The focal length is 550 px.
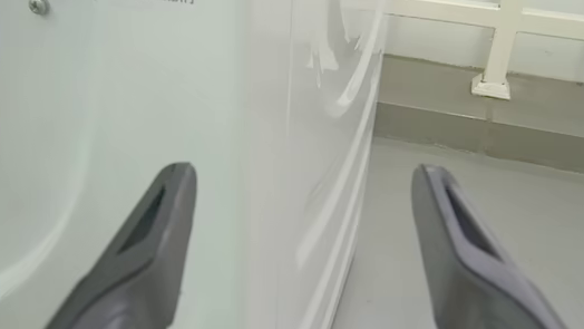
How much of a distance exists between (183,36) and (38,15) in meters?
0.08

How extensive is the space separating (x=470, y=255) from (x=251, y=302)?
18.8 centimetres

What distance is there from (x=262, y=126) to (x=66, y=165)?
10.3 centimetres

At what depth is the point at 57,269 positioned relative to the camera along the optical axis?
0.28 metres

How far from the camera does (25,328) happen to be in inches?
12.43

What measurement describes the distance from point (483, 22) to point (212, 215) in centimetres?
89.5

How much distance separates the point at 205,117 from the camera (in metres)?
0.20

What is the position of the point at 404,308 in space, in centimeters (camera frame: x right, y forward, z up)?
(13.7, 70.6, -17.5)

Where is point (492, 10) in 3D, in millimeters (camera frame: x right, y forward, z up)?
(361, 962, 278)

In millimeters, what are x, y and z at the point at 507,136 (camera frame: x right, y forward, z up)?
(392, 1002, 52)

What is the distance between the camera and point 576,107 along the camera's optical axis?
1.05m

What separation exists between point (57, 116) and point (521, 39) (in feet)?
3.46

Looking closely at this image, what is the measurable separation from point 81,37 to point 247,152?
87 mm

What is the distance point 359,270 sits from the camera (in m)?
0.76

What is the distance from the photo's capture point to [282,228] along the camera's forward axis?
292 mm

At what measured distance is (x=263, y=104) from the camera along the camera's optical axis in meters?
0.21

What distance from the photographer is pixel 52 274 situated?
28.1 centimetres

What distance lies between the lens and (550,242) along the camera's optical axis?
0.86 metres
